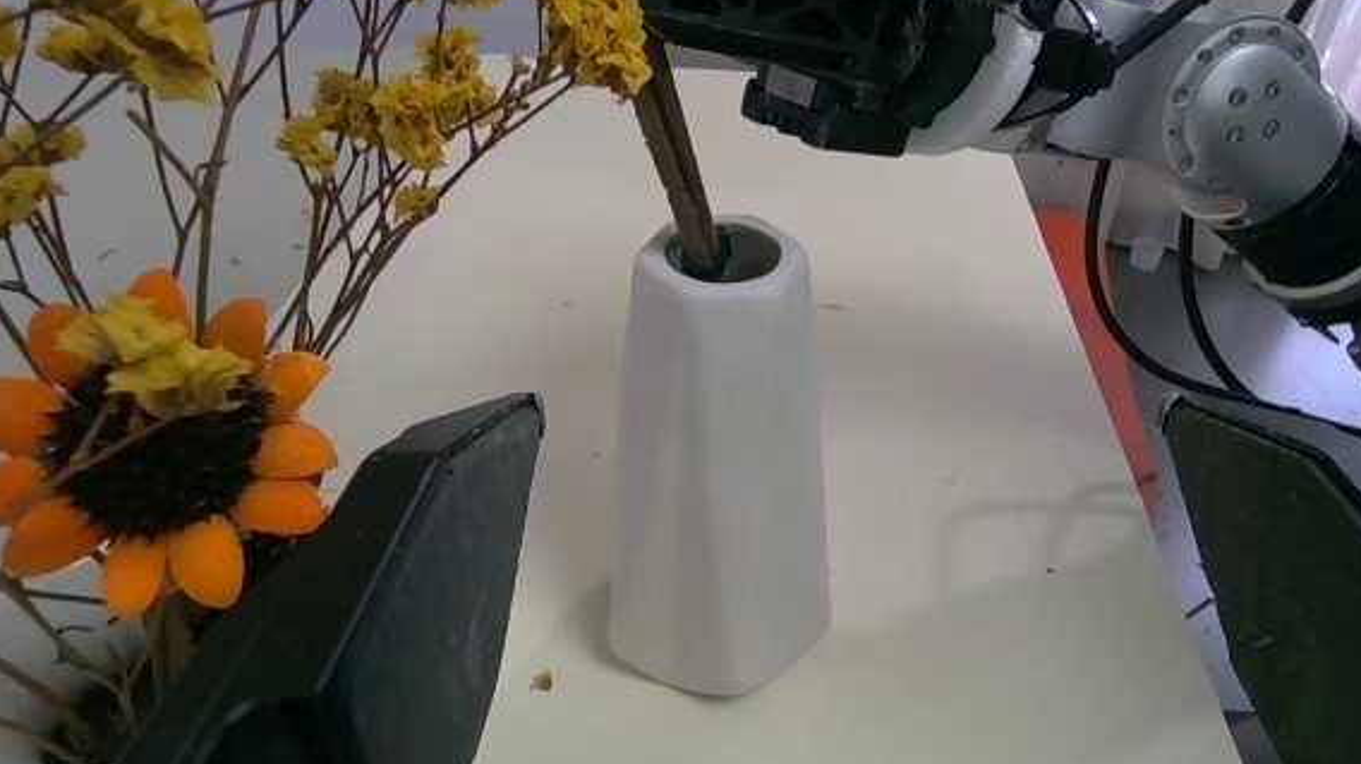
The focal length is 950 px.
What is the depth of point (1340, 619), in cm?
7.2
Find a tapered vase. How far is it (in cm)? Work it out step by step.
Location: (720, 473)
Endpoints: (613, 452), (819, 459)
Size in the image = sqrt((819 - 613)^2 + (459 - 452)^2) = 206 px
Real size ≈ 5.9 cm
Distance from the camera = focal length * real size / size in the image = 950 * 5.9 / 206 = 27.2 cm
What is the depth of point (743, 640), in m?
0.293
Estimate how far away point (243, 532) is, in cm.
16.1
